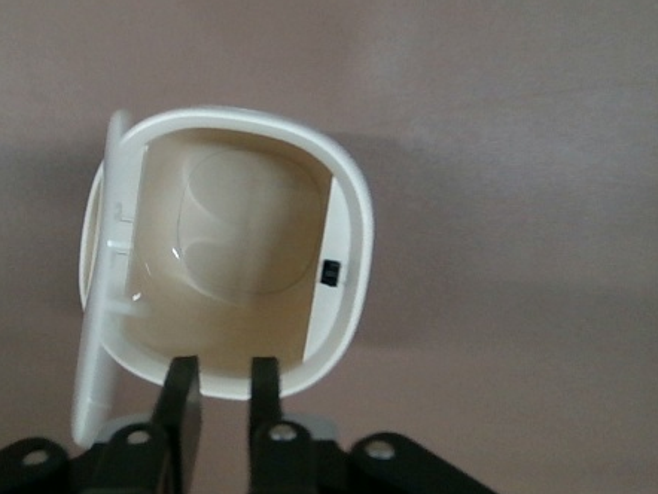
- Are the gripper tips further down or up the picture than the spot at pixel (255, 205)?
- The gripper tips are further down in the picture.
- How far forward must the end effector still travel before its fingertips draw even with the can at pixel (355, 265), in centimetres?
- 11 cm from the fingertips.
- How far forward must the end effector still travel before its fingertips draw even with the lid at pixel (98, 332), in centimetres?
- 11 cm from the fingertips.
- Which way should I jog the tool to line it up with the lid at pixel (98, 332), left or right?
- Left, that's it.
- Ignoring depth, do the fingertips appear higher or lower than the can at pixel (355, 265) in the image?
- In the image, the fingertips appear lower than the can at pixel (355, 265).
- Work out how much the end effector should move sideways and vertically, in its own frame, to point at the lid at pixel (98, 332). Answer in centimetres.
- Shift 7 cm to the left and 3 cm down.
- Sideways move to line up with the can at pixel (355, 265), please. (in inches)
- 2 in to the right.
